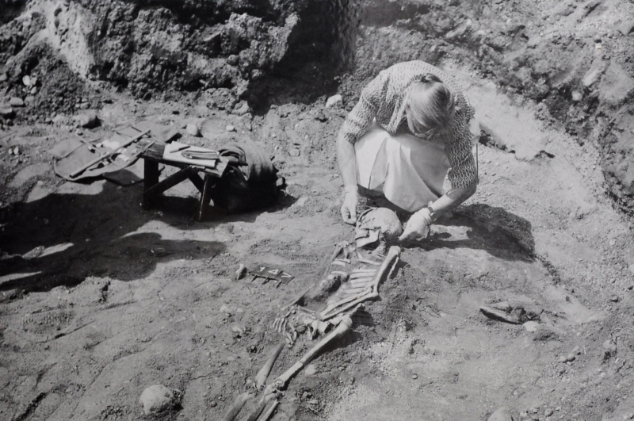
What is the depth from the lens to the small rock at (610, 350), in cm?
303.3
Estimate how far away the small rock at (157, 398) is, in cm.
271.5
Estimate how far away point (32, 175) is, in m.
4.715
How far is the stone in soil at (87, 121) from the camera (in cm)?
552.0
